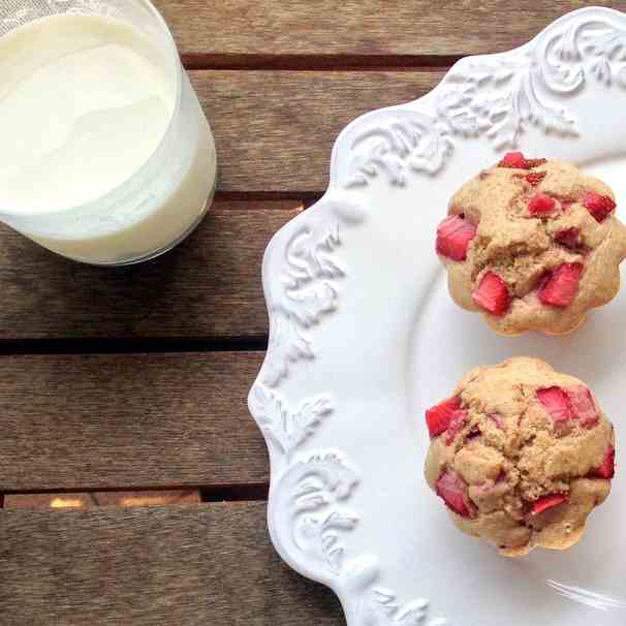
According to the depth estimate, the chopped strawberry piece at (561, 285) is eighteen inches from the camera.
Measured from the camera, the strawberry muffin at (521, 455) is seventeen inches away.
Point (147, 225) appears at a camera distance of eighteen inches.
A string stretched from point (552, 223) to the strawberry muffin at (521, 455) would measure three inches.
